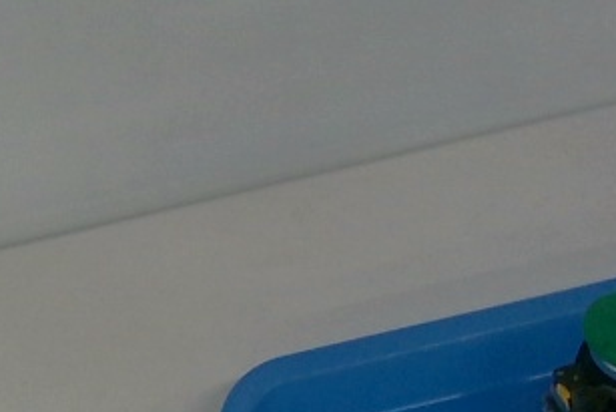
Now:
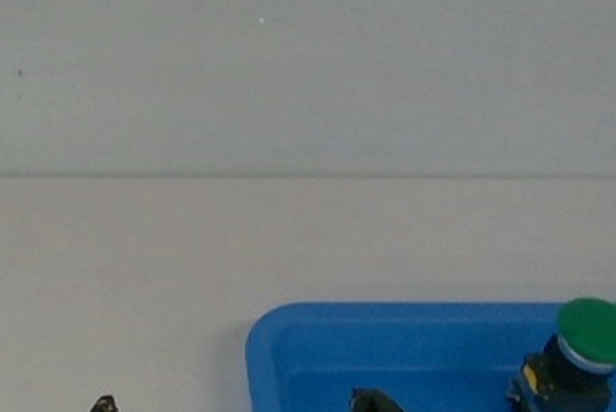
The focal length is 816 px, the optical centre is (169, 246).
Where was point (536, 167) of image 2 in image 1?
[530, 113]
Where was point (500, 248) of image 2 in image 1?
[506, 222]
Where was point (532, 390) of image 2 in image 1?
[570, 409]
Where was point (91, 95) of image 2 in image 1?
[4, 153]
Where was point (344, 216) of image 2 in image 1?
[319, 224]
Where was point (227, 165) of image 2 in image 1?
[178, 193]
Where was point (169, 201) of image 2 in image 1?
[119, 252]
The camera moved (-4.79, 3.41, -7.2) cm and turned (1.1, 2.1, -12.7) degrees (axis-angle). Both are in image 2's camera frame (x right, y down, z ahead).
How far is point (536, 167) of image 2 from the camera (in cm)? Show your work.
Match in image 1: (530, 113)
Lens distortion: small
Corrected for the turn = (530, 113) rotated by (-1.1, -2.1, 12.7) degrees = (513, 209)
Parallax in y = 209 - 167 = 42 px
Pixels from centre = 209 - 246 = -37 px
Depth = (focal length * move down - pixels from centre * move ahead) / parallax = (816 * 3.41 - (-37) * (-7.2)) / 42 = (2782.56 - 266.4) / 42 = 2516.16 / 42 = 59.9 cm
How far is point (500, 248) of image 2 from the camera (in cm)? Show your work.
Match in image 1: (506, 222)
Lens distortion: small
Corrected for the turn = (506, 222) rotated by (-1.1, -2.1, 12.7) degrees = (467, 308)
Parallax in y = 308 - 248 = 60 px
Pixels from centre = 308 - 246 = 62 px
Depth = (focal length * move down - pixels from centre * move ahead) / parallax = (816 * 3.41 - 62 * (-7.2)) / 60 = (2782.56 - (-446.4)) / 60 = 3228.96 / 60 = 53.8 cm
